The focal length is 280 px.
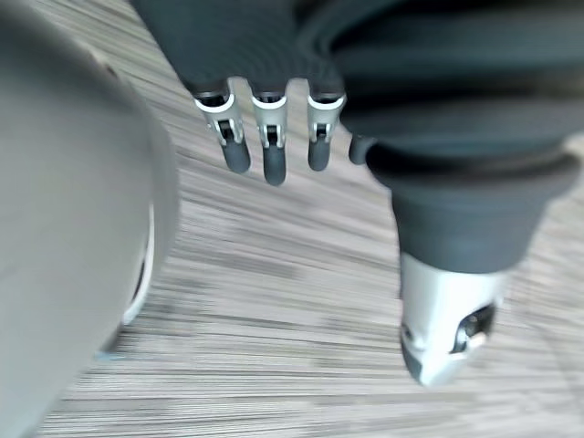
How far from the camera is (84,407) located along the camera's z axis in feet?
1.500

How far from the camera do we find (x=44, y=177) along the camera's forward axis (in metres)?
0.107

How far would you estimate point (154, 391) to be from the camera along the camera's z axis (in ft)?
1.633

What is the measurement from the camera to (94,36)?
0.477 metres

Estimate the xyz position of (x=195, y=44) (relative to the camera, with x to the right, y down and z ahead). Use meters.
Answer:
(-0.023, -0.041, 0.062)

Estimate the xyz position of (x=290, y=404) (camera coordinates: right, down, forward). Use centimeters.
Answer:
(-2.2, 38.4, 59.7)

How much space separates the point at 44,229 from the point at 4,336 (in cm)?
4.3

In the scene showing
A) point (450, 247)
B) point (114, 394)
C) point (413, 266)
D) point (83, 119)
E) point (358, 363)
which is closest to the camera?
point (450, 247)

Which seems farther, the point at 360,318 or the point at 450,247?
the point at 360,318

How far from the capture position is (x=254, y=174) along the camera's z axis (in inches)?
22.35

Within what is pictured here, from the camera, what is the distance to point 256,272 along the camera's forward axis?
0.569 m

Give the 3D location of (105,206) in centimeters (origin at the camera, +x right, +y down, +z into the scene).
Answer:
(-9.4, -0.9, 13.4)

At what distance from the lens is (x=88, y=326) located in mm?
143

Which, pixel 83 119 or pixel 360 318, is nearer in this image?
pixel 83 119

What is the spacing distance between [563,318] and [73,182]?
135.7 centimetres

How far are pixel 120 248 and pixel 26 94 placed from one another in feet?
0.250

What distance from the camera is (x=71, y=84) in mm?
120

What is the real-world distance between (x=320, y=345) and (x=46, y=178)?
1.997 feet

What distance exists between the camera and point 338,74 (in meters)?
0.060

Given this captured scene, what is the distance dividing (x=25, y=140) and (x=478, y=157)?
143 millimetres

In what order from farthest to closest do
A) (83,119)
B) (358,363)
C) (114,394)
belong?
(358,363) → (114,394) → (83,119)

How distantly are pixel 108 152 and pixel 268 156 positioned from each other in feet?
0.270

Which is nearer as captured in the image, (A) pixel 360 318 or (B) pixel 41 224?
(B) pixel 41 224
